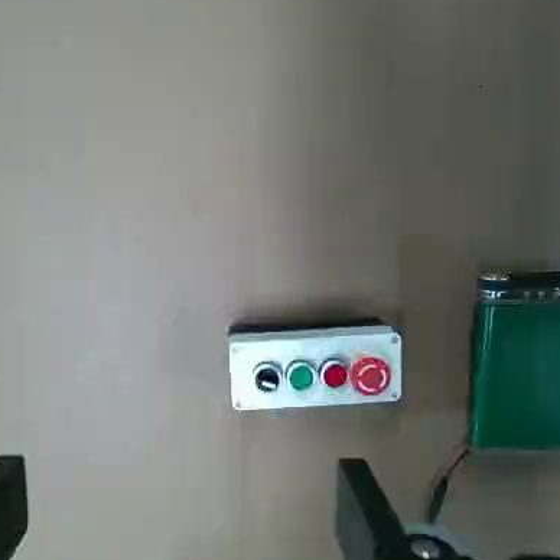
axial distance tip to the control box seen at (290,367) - 39 centimetres
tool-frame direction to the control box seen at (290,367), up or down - down
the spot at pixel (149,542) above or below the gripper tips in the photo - below
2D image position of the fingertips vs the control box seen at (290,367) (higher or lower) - lower
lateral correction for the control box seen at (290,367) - right
